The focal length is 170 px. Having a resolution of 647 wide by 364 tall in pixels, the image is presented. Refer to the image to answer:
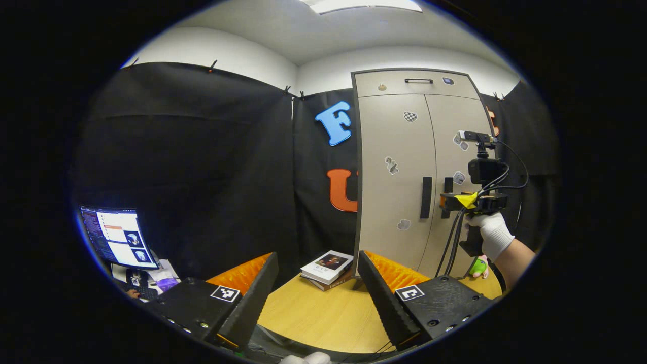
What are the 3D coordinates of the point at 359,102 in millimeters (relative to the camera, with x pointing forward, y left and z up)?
(516, -132, 327)

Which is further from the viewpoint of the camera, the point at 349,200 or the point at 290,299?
the point at 349,200

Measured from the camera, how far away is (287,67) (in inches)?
57.83

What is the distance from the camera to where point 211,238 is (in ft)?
2.152

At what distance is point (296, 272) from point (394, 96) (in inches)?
55.77

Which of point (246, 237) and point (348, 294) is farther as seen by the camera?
point (246, 237)

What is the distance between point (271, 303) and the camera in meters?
0.509

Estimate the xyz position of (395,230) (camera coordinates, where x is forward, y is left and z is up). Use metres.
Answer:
(0.500, -0.250, -0.188)

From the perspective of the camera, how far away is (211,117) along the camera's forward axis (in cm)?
64.5

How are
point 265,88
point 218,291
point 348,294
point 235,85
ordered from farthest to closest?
point 265,88, point 235,85, point 348,294, point 218,291

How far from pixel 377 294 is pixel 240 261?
97.1 cm

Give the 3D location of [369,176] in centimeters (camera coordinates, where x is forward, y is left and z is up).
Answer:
(52.3, -15.2, 2.1)

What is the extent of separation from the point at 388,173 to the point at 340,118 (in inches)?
28.73

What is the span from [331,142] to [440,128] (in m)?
0.748

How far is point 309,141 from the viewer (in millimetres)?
1117

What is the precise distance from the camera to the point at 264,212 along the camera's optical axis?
0.930 meters

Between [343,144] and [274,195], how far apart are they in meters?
0.585

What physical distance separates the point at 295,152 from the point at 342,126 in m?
0.396

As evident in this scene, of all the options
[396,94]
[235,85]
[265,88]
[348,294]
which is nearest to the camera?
[396,94]

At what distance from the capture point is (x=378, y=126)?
498mm

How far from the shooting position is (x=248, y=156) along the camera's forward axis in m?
0.852

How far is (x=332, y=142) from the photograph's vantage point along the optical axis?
3.520 ft

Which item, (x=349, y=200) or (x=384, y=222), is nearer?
(x=384, y=222)
